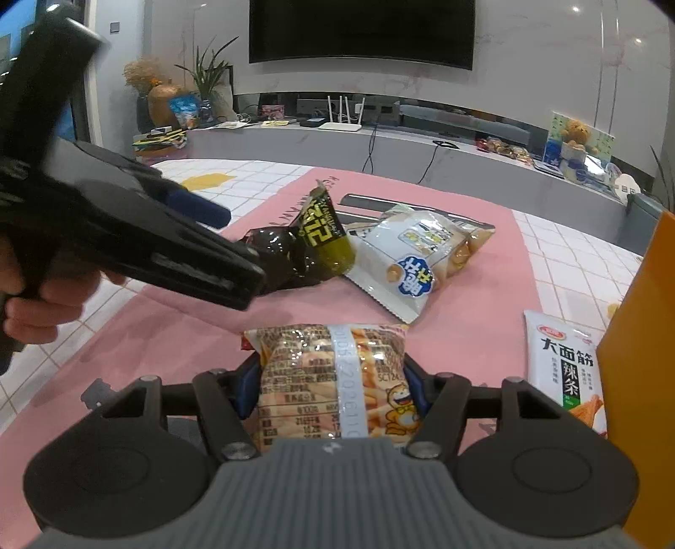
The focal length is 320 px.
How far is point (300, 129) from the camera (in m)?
1.379
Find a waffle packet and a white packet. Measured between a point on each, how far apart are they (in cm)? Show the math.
Waffle packet: at (329, 382), depth ≈ 9.7 cm
White packet: at (563, 370), depth ≈ 14.3 cm
Difference in the image plane ≈ 13.6 cm
Depth difference = 14.3 - 9.7 = 4.6 cm
Total distance = sqrt(difference in the image plane^2 + depth difference^2) = sqrt(13.6^2 + 4.6^2) = 14.4 cm
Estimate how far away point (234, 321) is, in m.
0.188
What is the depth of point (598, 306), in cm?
20.4
